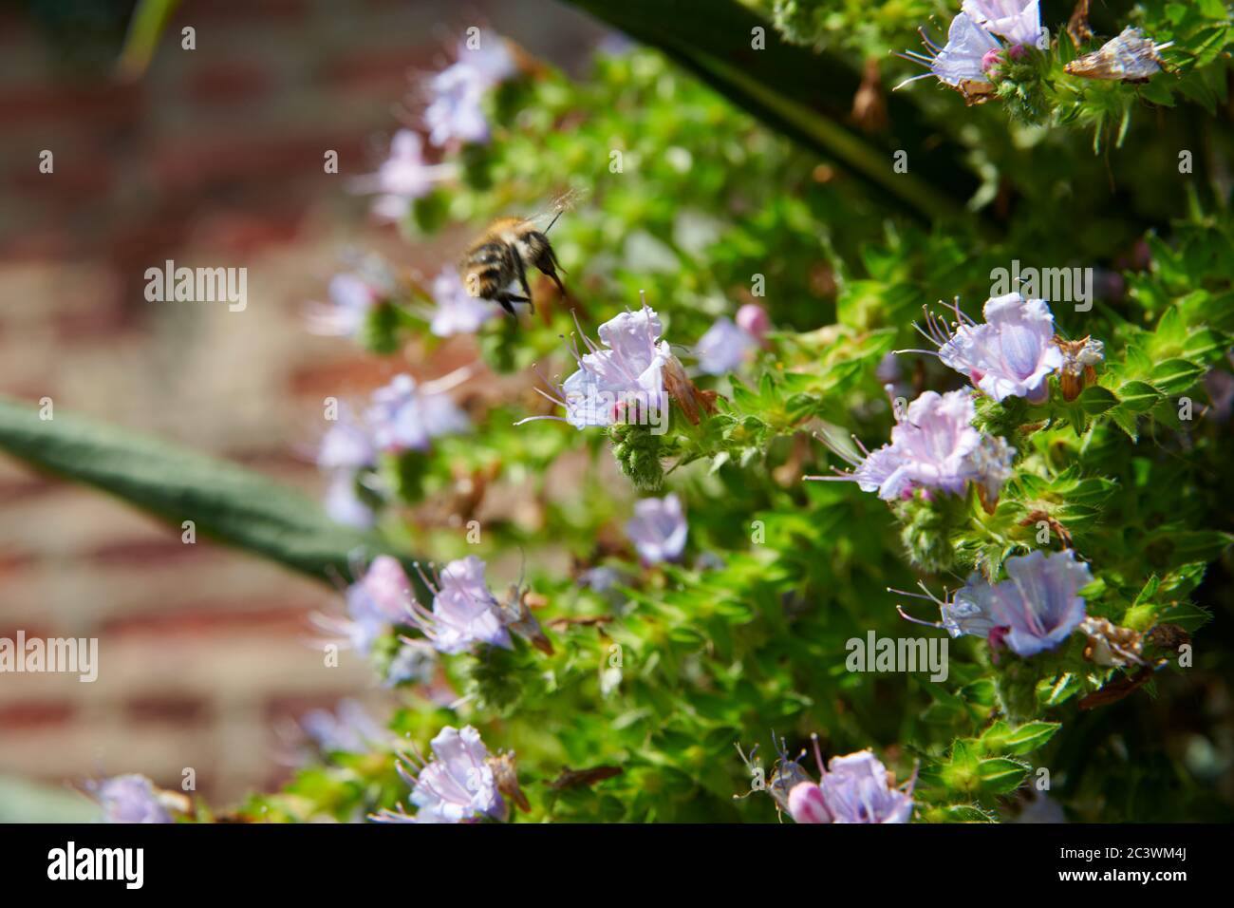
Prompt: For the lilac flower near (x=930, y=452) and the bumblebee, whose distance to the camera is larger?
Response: bumblebee

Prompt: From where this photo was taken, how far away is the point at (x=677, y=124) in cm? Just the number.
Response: 27.5

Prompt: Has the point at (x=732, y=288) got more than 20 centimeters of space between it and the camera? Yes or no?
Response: yes

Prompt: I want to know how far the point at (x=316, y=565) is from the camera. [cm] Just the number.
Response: 26.3

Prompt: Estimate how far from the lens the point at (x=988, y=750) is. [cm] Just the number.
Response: 20.4

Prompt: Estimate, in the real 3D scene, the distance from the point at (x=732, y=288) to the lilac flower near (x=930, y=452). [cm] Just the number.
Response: 6.8

